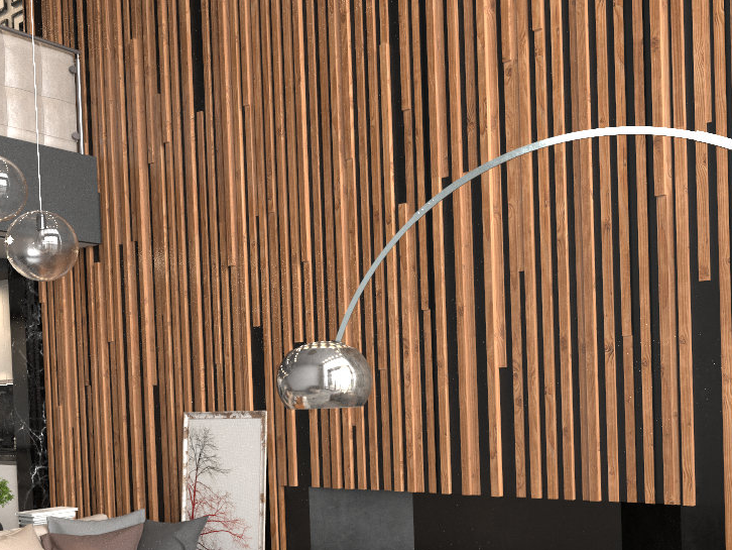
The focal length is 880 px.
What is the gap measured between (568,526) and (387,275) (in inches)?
64.3

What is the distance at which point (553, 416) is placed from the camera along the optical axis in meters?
4.10

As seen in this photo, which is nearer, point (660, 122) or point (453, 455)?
point (660, 122)

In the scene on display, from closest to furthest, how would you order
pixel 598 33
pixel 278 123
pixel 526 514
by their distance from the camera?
pixel 598 33 < pixel 526 514 < pixel 278 123

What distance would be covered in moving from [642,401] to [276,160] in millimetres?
2590

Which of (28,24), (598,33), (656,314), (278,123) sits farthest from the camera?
(28,24)

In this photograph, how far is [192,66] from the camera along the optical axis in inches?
230

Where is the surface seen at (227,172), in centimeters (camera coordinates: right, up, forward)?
(-84, 61, 553)

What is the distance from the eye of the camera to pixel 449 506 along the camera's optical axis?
493cm

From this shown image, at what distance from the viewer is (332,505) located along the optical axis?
502cm

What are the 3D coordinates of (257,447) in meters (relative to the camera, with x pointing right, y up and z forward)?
(-0.65, -1.02, 5.19)

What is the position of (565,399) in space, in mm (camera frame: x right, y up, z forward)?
(927, -574, 4072)

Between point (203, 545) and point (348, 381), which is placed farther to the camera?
point (203, 545)

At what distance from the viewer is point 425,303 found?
15.0 ft

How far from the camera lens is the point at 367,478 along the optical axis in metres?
4.75

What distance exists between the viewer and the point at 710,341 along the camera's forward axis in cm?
374

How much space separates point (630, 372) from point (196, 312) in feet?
9.33

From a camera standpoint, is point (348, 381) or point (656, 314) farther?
point (656, 314)

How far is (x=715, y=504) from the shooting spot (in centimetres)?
364

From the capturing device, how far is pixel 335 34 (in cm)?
511

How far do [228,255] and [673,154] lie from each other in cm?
269

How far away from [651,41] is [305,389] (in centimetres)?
230

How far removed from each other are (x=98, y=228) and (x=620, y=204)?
12.4 feet
